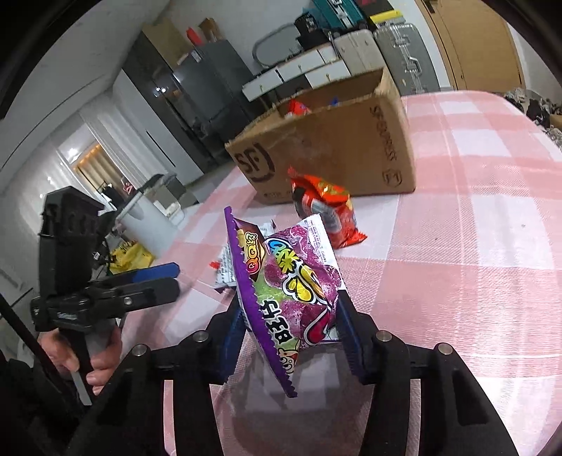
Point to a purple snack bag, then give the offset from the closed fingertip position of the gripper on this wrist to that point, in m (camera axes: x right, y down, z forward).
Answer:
(291, 284), offset (-0.001, -0.017, -0.026)

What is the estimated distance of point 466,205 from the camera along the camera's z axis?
0.14 meters

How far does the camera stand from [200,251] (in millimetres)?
322

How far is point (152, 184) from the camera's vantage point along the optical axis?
164.0cm

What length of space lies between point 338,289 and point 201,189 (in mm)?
3012

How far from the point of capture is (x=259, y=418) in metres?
0.11

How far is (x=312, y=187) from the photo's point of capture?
0.15m

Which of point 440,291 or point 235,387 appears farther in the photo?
point 235,387

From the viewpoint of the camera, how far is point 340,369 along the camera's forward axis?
11.3cm

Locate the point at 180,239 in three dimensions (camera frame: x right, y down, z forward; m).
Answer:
(-0.232, -0.008, 0.413)

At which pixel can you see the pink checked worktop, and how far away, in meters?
(474, 263), 0.107 meters

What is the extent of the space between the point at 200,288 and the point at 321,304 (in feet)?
0.66

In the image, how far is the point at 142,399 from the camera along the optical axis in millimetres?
42

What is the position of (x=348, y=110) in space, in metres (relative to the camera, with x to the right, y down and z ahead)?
(0.045, -0.104, 0.141)

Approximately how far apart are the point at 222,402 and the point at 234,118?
2.34 meters

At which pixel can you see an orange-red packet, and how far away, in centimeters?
[330, 207], 14.0 centimeters

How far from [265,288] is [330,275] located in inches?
1.61

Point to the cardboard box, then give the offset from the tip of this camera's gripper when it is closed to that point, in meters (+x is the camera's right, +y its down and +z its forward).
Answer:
(334, 147), offset (0.038, -0.123, 0.049)

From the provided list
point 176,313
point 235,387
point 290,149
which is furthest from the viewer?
point 176,313

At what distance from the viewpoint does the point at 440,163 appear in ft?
0.59

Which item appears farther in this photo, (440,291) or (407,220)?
(407,220)
